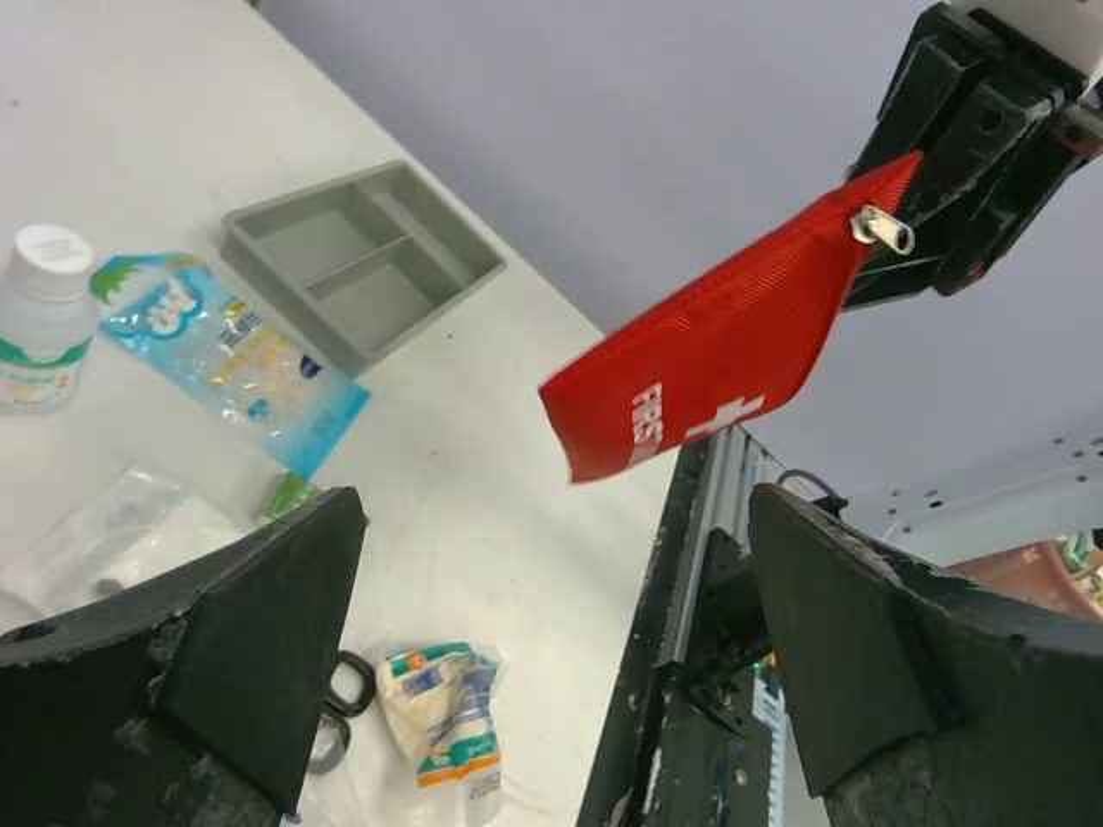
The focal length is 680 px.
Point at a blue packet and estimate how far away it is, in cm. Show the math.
Position in the image: (233, 362)
Endpoints: (106, 262), (339, 439)
Apparent size = sqrt((339 - 106)**2 + (439 - 262)**2) = 293 px
Physical size ~ 17.4 cm
Distance from the camera = focal length * physical size / apparent size = 680 * 17.4 / 293 = 40.4 cm
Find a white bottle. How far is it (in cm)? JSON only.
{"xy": [38, 293], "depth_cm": 29.1}
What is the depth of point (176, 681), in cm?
7.7
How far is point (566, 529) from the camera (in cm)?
54.6
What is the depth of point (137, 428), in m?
0.371
